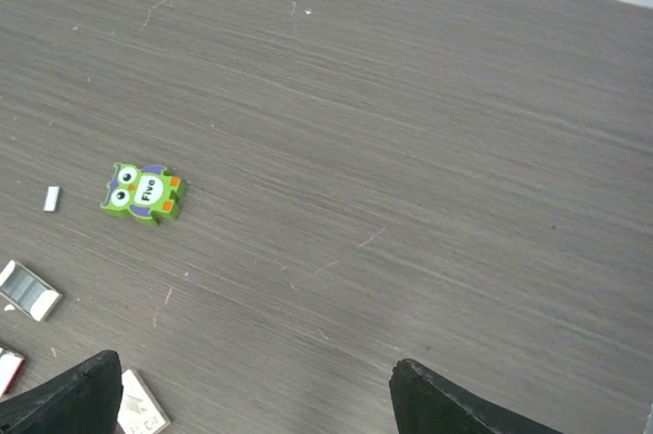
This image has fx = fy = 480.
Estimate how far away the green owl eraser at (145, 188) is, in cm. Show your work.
Real size ≈ 5.3 cm
Edge pixels: (137, 219), (152, 164)
Size in pixels = √((152 - 137)² + (219 - 164)²) = 57 px
Distance = focal length · real size / size in pixels = 480 · 5.3 / 57 = 44.6 cm
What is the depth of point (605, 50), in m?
0.409
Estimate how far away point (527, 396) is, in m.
0.083
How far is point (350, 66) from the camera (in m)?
0.441
